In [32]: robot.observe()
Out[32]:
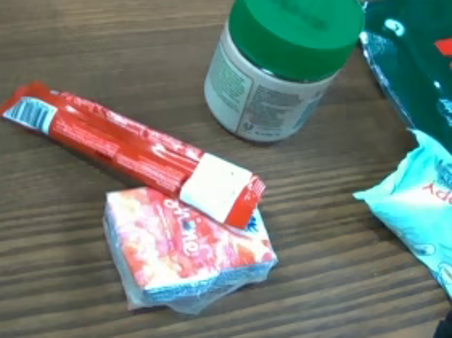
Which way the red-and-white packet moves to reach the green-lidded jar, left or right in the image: right.
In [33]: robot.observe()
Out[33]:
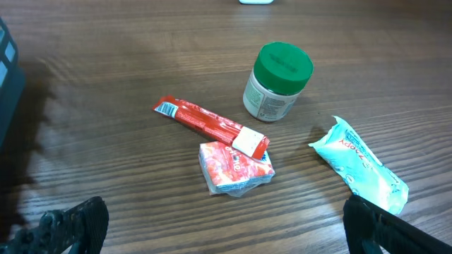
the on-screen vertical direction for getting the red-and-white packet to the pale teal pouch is down
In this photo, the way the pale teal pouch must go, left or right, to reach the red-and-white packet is left.
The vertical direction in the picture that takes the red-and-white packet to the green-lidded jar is up.
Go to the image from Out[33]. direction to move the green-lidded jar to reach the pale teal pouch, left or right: right
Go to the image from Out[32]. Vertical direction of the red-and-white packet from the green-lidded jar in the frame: down
